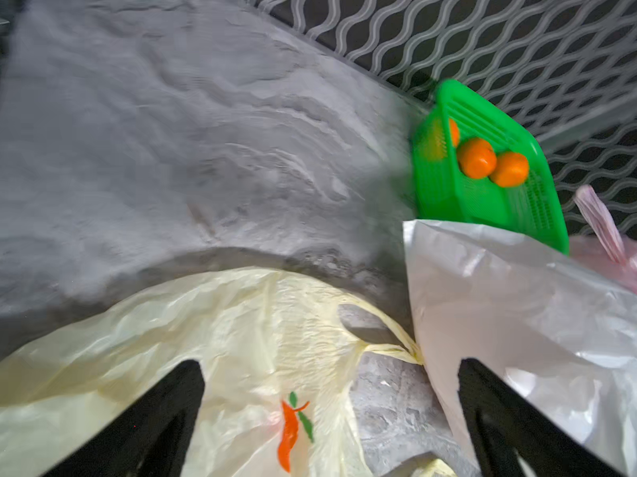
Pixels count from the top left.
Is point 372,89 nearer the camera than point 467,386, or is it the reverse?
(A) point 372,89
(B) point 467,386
B
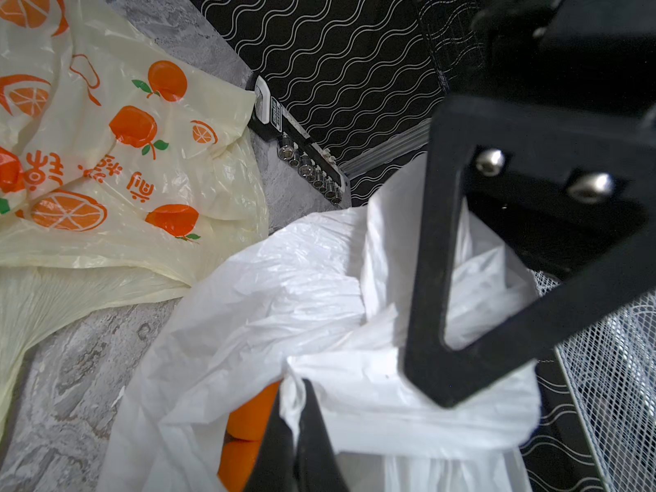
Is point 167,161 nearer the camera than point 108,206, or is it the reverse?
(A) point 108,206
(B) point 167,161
A
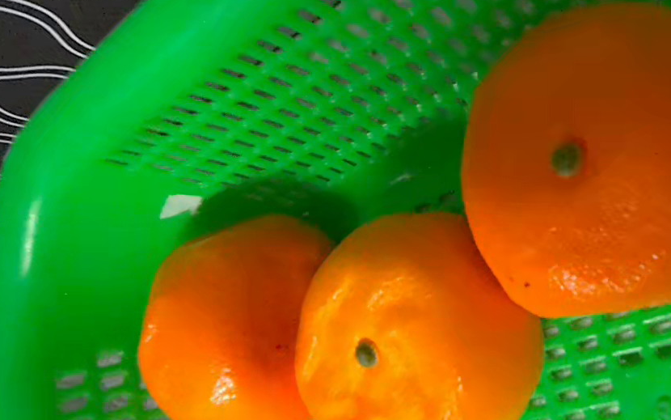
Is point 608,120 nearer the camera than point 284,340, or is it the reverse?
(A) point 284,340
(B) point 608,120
B
